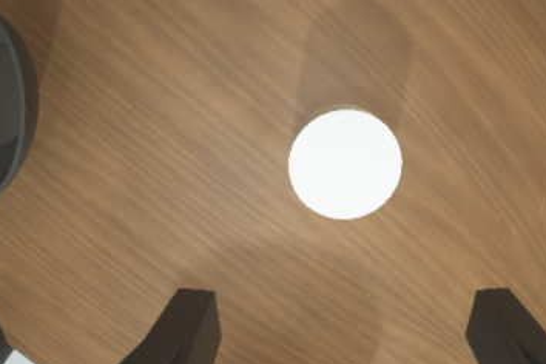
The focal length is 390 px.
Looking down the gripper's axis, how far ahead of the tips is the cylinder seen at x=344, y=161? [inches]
3.3 inches.
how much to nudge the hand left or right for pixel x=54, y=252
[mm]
180 millimeters to the left.
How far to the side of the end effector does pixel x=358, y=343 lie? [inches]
0.8 inches to the right.
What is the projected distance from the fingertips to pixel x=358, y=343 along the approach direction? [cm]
10.9 centimeters.
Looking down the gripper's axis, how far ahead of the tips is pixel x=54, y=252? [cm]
10.0 centimeters.
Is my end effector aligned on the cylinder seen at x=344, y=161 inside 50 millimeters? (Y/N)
Y.
